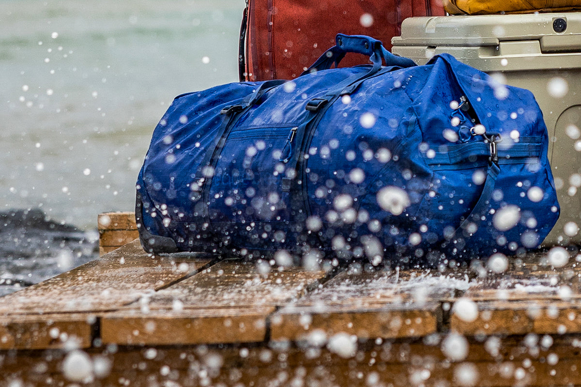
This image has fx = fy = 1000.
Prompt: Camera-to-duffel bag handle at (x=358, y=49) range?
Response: Around 185 centimetres.

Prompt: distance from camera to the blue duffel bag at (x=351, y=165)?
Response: Around 157 centimetres.

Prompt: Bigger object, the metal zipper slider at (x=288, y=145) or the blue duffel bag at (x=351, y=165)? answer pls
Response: The blue duffel bag.

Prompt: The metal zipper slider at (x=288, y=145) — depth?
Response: Around 162 centimetres.

